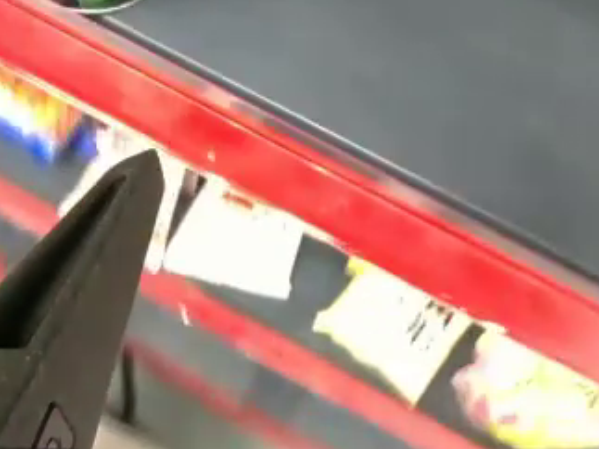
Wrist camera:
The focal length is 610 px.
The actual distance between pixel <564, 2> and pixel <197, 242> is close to 460 mm.
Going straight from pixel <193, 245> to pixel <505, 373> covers 346 mm.
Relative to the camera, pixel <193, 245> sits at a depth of 674 mm.
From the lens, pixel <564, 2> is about 316 mm away.
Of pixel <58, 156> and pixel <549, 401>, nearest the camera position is pixel <549, 401>.
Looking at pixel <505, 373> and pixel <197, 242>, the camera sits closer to pixel <505, 373>.
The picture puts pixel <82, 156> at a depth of 722 mm.
